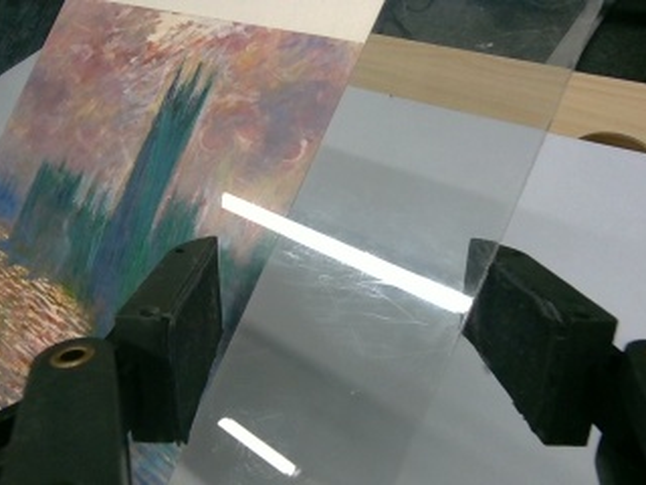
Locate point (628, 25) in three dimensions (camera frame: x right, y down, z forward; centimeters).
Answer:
(90.7, -64.5, 133.0)

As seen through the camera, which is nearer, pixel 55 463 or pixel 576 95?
pixel 55 463

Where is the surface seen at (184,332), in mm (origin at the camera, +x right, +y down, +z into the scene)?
(-23, 15, 73)

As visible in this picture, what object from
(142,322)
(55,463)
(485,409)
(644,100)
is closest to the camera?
(55,463)

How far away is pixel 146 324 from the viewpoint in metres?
0.07

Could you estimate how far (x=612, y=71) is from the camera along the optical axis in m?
1.22

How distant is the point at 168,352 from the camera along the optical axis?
0.222 feet

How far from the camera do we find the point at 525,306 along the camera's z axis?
78 millimetres

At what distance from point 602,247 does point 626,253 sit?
0.01m

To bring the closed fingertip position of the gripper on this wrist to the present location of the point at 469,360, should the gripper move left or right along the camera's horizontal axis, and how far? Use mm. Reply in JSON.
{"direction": "right", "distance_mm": 64}

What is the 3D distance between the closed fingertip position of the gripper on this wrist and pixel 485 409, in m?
0.12

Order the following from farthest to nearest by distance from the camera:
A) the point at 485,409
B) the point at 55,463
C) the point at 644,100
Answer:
the point at 644,100 > the point at 485,409 > the point at 55,463

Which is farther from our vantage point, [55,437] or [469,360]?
[469,360]

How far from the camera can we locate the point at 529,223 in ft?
0.80

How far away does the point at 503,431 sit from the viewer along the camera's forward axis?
0.19 meters

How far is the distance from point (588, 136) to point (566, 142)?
1.86 inches

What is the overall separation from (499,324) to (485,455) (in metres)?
0.13

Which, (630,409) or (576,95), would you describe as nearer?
(630,409)

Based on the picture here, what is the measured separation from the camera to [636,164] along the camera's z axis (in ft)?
0.83

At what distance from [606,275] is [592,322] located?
0.18 meters

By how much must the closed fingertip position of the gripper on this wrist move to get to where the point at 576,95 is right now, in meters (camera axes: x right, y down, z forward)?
(0.183, -0.115, 0.217)

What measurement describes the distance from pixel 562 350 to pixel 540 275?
0.02 meters

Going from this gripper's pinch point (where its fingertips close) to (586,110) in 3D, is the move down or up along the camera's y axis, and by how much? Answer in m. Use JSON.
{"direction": "up", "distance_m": 0.101}

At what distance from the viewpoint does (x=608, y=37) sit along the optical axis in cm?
131.3

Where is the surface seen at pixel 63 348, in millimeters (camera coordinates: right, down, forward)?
(-39, 16, 64)

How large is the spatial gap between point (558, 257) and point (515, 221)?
0.097 ft

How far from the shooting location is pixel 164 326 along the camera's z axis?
6.7cm
